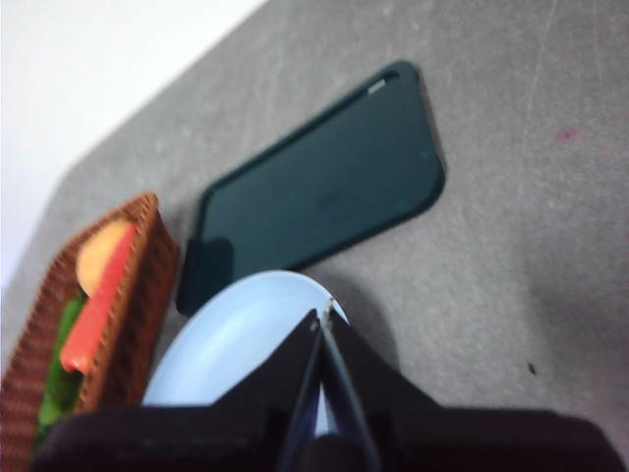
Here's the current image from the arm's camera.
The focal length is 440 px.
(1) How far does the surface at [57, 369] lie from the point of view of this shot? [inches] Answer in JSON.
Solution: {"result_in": 17.2}
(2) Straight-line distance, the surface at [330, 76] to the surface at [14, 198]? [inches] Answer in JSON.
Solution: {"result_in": 37.8}
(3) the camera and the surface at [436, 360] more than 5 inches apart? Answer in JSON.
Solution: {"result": true}
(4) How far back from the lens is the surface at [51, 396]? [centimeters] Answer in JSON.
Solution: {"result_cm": 42.3}
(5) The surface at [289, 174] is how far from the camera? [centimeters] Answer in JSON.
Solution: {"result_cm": 40.3}
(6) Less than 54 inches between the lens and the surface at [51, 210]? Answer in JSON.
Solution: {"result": true}
